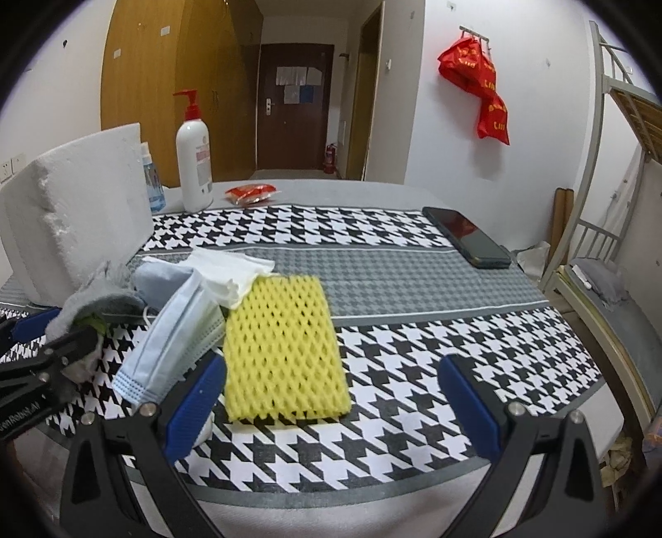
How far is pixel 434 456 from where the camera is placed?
0.359 ft

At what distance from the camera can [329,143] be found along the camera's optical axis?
10.976 feet

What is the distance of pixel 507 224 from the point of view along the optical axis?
4.698 feet

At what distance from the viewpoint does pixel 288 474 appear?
0.101m

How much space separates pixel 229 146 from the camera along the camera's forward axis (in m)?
2.040

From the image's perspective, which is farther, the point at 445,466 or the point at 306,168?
the point at 306,168

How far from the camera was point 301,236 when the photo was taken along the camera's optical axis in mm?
296

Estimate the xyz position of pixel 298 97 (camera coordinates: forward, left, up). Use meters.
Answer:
(2.865, 0.463, 2.605)

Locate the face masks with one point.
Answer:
(174, 335)

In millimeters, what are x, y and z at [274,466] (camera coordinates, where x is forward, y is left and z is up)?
(104, 30, -96)

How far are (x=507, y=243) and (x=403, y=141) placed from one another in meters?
1.083

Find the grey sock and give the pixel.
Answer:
(95,298)

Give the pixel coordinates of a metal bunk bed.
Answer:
(596, 232)

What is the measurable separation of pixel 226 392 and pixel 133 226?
25.2 centimetres

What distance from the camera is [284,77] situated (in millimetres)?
2647

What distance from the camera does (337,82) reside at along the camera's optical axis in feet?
9.097

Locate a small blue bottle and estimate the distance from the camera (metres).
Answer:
(151, 178), 0.322 metres

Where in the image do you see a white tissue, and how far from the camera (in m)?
(232, 269), 0.197 m

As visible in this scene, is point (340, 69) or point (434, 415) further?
point (340, 69)

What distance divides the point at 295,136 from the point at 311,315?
3767 mm

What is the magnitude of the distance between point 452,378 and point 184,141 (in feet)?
1.303

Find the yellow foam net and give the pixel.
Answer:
(286, 344)

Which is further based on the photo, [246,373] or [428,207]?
[428,207]
